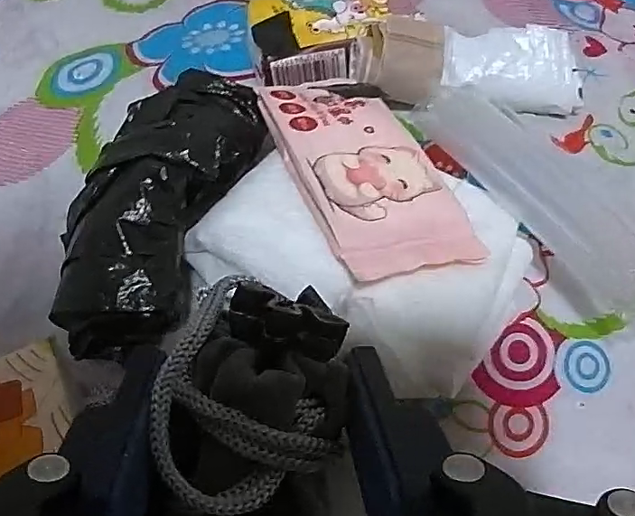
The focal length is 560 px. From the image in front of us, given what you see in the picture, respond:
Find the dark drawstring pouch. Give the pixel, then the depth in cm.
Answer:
[259, 399], 10.3 cm

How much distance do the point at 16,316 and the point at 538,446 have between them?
0.537 ft

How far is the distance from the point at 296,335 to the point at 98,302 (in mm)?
62

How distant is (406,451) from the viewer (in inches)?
3.42

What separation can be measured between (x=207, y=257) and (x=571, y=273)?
0.112 m

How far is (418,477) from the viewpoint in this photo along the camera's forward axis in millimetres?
81

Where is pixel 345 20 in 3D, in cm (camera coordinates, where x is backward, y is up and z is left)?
(-22.3, 10.1, -1.4)

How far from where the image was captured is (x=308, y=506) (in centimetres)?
11.1

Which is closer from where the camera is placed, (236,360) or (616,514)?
(616,514)

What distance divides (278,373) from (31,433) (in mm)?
62

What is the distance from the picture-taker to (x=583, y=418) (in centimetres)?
13.7

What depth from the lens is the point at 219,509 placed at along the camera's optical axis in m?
0.096

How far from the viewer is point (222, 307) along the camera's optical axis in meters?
0.114

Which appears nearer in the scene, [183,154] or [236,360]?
[236,360]

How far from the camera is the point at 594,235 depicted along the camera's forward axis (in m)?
0.166

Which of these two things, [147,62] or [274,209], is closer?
[274,209]

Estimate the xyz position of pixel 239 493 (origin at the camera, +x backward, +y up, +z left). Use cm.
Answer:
(-9.9, -4.5, 1.4)

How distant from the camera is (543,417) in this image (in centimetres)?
13.8
